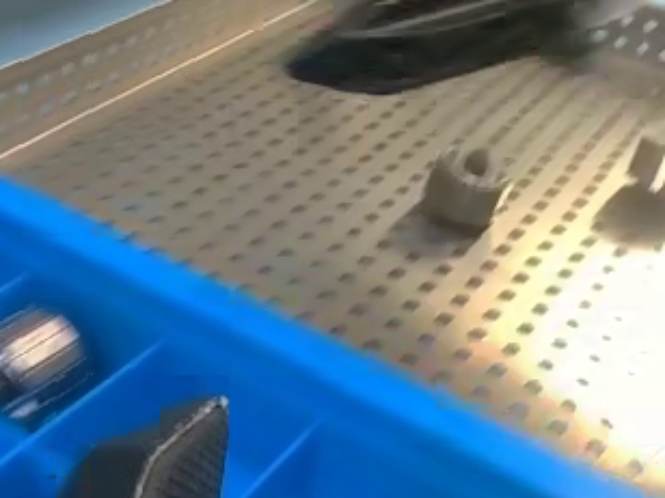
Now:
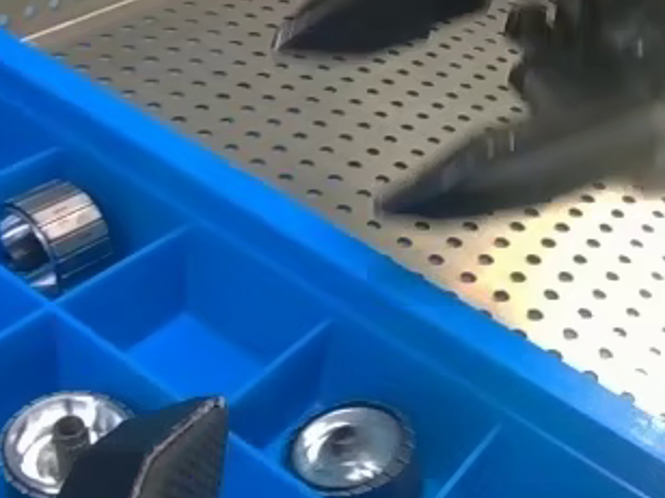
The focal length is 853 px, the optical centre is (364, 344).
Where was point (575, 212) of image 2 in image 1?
[565, 273]
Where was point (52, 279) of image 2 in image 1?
[31, 407]
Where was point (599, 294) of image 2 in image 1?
[594, 358]
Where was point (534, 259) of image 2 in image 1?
[525, 327]
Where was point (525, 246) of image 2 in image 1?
[515, 314]
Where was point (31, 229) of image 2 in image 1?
[5, 361]
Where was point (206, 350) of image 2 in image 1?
hidden
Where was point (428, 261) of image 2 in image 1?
[418, 342]
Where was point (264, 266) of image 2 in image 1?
[241, 378]
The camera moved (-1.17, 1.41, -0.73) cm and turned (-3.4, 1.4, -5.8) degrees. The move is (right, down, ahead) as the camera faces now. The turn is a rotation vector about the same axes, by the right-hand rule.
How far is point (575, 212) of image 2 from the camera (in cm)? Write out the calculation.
Match in image 1: (565, 273)
Lens distortion: small
Corrected for the turn = (565, 273) rotated by (3.4, -1.4, 5.8) degrees = (553, 242)
Parallax in y = 242 − 212 = 30 px
Pixels from centre = 242 − 344 = -102 px
Depth = (focal length × move down − pixels from centre × move ahead) / parallax = (853 × 1.41 − (-102) × (-0.73)) / 30 = (1202.73 − 74.46) / 30 = 1128.27 / 30 = 37.6 cm
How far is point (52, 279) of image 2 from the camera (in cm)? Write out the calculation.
Match in image 1: (31, 407)
Lens distortion: small
Corrected for the turn = (31, 407) rotated by (3.4, -1.4, 5.8) degrees = (5, 321)
Parallax in x = 5 − 52 = -47 px
Pixels from centre = 5 − 364 = -359 px
Depth = (focal length × move right − pixels from centre × move ahead) / parallax = (853 × (-1.17) − (-359) × (-0.73)) / (-47) = (-998.01 − 262.07) / (-47) = -1260.08 / (-47) = 26.8 cm
